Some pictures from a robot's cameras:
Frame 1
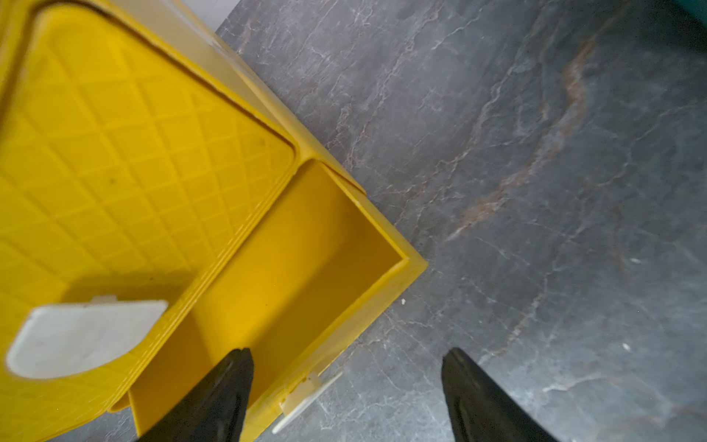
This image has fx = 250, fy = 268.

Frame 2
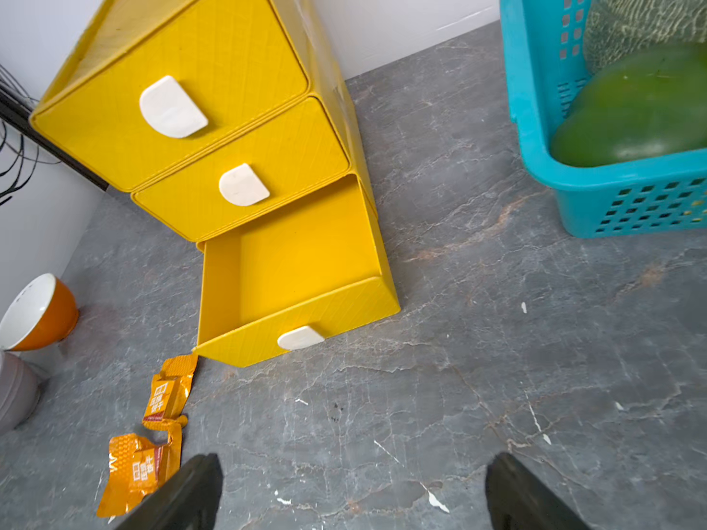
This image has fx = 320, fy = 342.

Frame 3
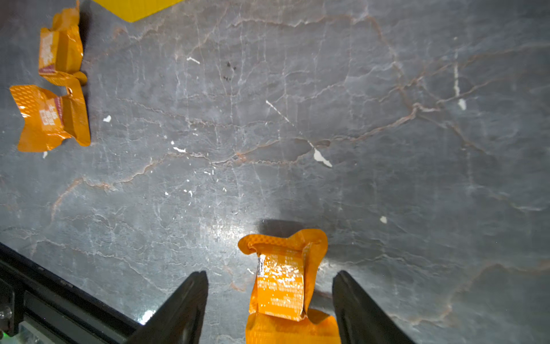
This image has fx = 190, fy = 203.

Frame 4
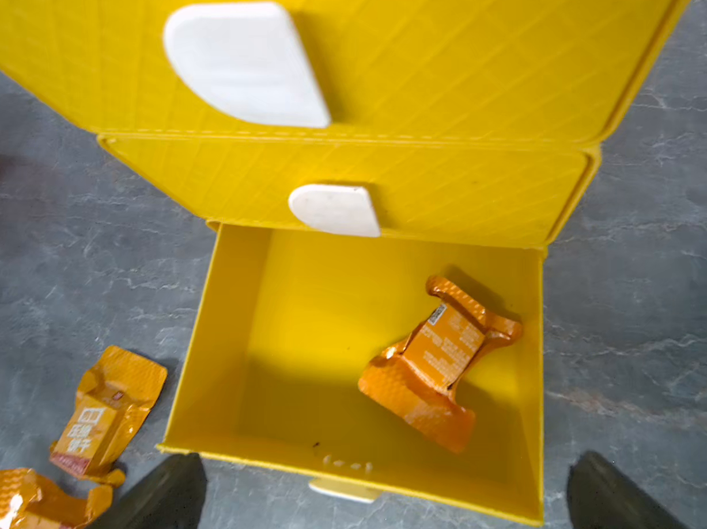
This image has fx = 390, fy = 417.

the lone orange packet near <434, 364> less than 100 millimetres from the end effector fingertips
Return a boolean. false
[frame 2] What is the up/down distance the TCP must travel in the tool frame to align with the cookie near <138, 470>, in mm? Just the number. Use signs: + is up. -204
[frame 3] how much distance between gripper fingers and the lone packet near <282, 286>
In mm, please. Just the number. 43
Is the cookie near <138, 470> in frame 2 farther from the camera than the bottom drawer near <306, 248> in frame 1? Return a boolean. true
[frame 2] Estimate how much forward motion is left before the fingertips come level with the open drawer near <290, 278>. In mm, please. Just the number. 266
